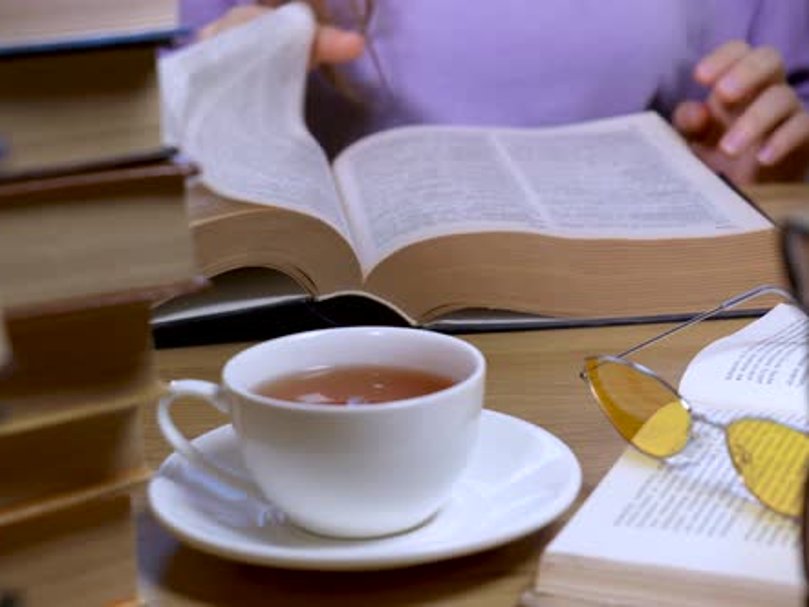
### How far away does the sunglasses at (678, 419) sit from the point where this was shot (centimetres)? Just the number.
72.5

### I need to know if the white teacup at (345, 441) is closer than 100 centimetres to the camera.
yes

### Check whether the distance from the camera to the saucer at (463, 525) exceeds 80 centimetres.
no

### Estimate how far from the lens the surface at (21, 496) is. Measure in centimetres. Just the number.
56.4

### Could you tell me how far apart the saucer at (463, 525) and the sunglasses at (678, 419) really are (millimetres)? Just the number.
108

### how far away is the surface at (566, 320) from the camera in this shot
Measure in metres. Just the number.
0.898

